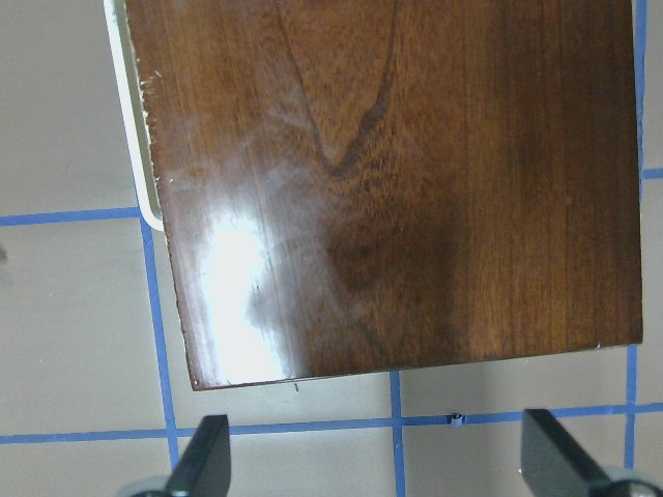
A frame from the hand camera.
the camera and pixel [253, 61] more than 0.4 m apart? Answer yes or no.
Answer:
no
